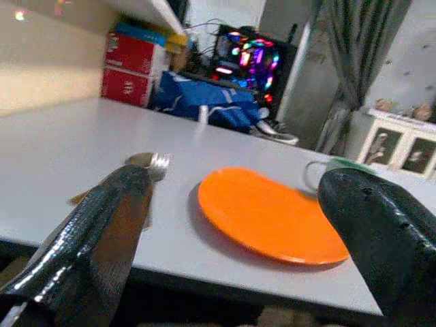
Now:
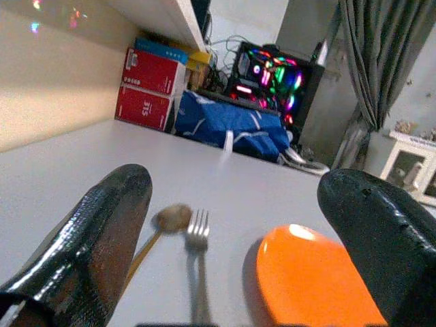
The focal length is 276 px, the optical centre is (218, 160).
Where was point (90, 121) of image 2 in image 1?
[77, 98]
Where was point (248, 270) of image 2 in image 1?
[191, 193]
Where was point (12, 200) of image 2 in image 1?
[13, 147]
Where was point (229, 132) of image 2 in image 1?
[203, 106]
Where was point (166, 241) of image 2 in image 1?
hidden
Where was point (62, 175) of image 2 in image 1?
[51, 134]
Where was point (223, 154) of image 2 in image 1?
[197, 126]
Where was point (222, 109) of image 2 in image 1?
[197, 86]
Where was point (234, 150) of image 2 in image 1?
[208, 123]
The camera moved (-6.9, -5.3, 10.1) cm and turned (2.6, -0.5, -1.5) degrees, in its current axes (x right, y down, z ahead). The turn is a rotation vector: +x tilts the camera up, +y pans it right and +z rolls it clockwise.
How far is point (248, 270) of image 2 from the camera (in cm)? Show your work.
Same point in image 1: (191, 193)
Lens distortion: small
Without the rotation = (191, 193) rotated by (-2.6, 0.5, 1.5) degrees = (192, 205)
Disparity in y = 205 − 270 = -65 px
Pixels from centre = 205 − 160 = 45 px
Depth = (focal length × move down − pixels from centre × move ahead) ÷ disparity = (276 × (-5.3) − 45 × 10.1) ÷ (-65) = (-1462.8 − 454.5) ÷ (-65) = -1917.3 ÷ (-65) = 29.5 cm
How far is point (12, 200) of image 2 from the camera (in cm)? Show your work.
Same point in image 1: (13, 147)
Lens distortion: small
Without the rotation = (13, 147) rotated by (-2.6, 0.5, 1.5) degrees = (17, 154)
Disparity in y = 154 − 200 = -46 px
Pixels from centre = 154 − 160 = -6 px
Depth = (focal length × move down − pixels from centre × move ahead) ÷ disparity = (276 × (-5.3) − (-6) × 10.1) ÷ (-46) = (-1462.8 − (-60.6)) ÷ (-46) = -1402.2 ÷ (-46) = 30.5 cm
